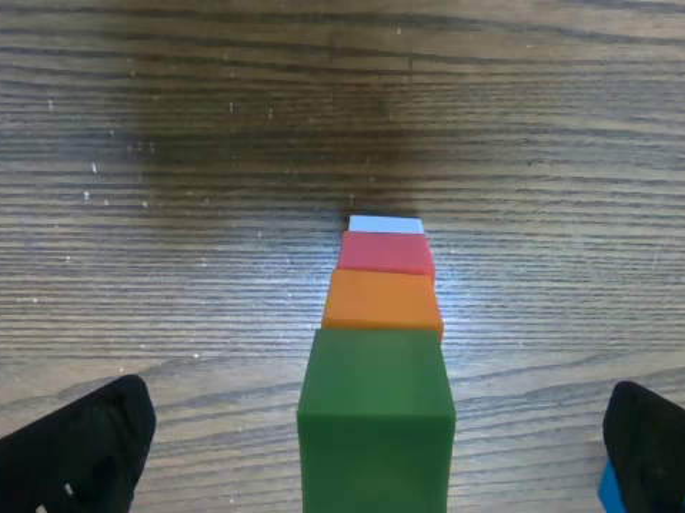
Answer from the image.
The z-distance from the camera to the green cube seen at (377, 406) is 8 cm.
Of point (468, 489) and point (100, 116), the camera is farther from point (468, 489).
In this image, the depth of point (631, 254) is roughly 17 cm.
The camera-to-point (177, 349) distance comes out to 20 cm.
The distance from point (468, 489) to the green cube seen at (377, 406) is 17 cm.
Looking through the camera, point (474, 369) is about 19 cm away.
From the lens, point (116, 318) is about 19 cm away.
